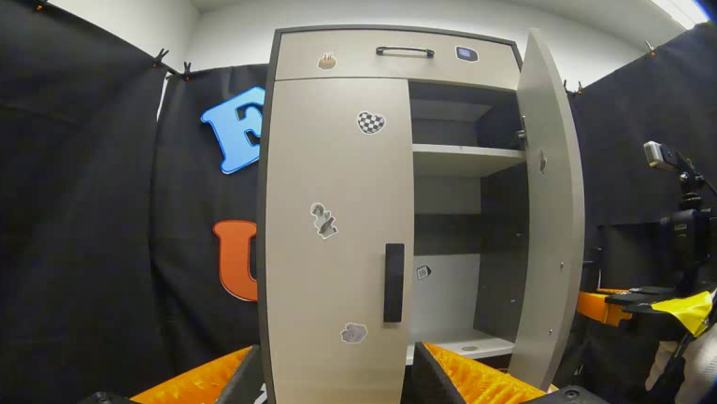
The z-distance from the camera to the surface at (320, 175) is 19.8 inches.
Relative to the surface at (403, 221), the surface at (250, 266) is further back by 19.1 inches.
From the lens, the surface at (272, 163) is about 19.8 inches away.
